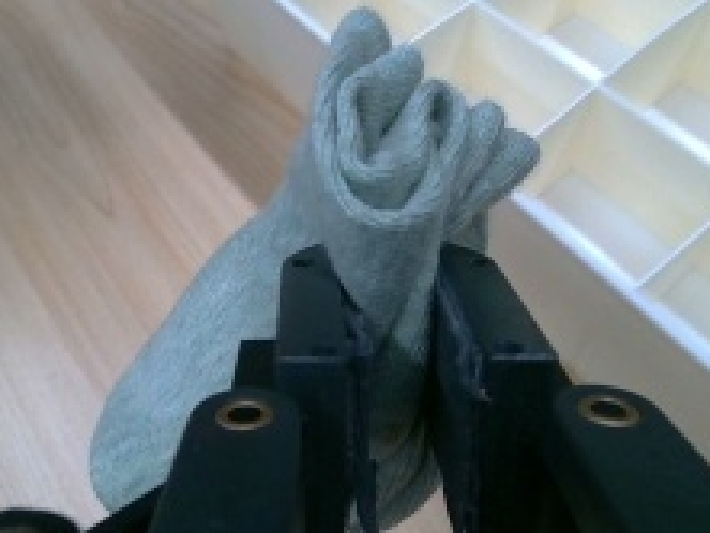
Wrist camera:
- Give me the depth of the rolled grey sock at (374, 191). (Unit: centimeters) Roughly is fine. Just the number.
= 9
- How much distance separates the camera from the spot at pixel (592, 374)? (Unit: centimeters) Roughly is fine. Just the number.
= 22
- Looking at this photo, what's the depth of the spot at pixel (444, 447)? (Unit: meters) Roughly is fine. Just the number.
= 0.09
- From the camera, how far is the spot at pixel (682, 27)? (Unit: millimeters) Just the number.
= 249
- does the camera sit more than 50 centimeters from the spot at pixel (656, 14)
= Nope.
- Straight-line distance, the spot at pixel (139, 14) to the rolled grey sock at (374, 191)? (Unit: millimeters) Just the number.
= 303
